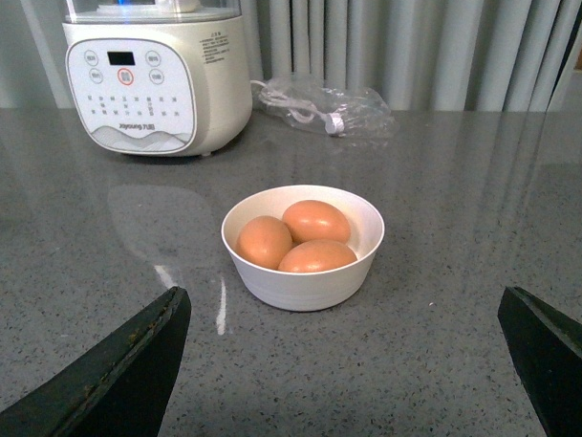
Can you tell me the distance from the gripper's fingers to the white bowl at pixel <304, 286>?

Estimated at 0.137 metres.

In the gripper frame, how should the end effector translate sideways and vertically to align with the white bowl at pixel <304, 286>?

You'd move 0.010 metres left and 0.087 metres down.

